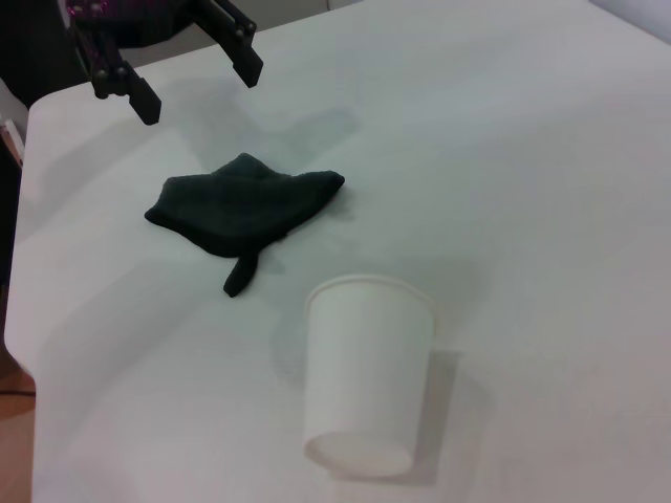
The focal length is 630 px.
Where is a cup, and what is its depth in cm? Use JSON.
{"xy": [366, 377], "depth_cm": 30.3}
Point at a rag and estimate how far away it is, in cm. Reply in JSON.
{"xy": [242, 209], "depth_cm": 49.3}
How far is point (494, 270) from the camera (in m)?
0.417
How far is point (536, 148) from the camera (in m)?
0.499
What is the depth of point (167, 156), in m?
0.585
